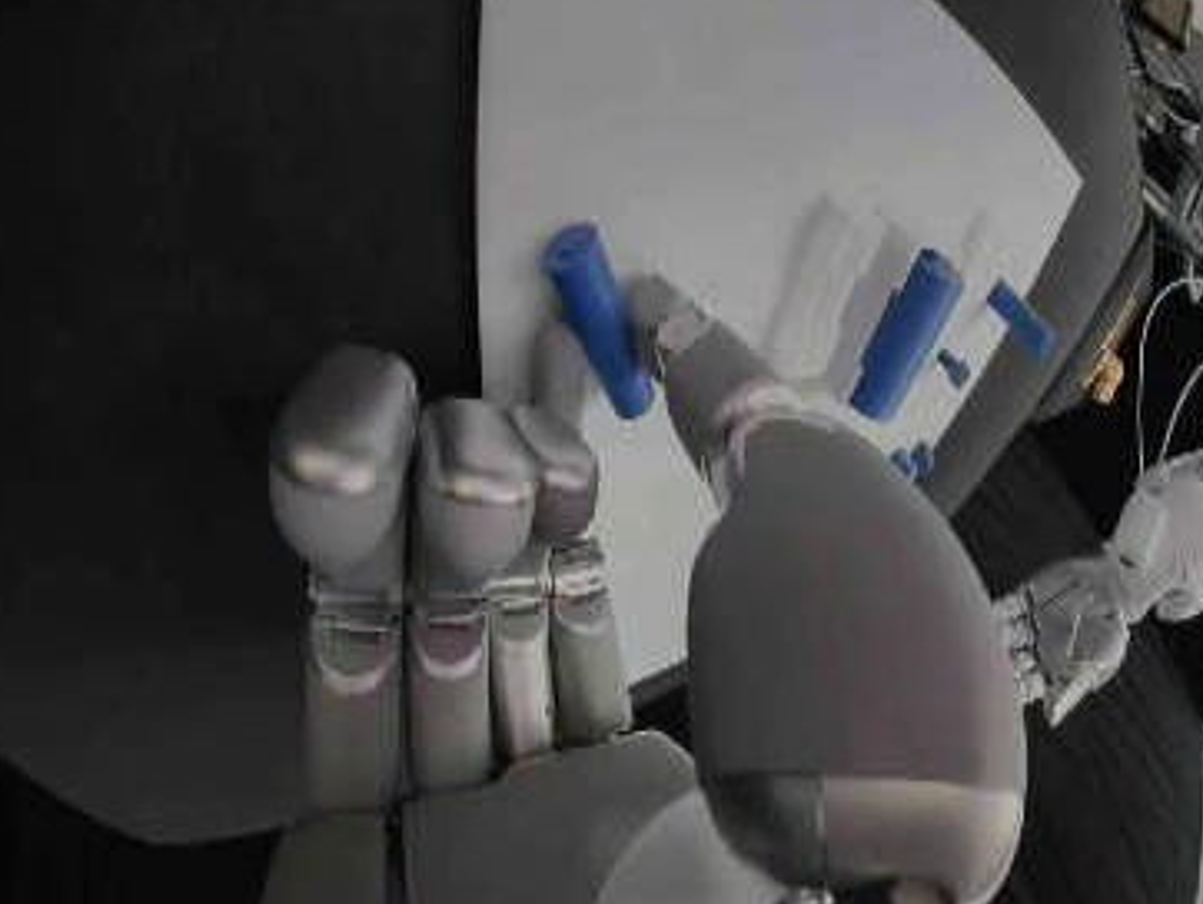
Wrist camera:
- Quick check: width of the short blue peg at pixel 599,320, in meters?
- 0.018 meters
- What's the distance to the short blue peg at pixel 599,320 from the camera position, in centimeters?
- 11.7 centimeters
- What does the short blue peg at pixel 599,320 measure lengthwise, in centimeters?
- 5.2 centimeters
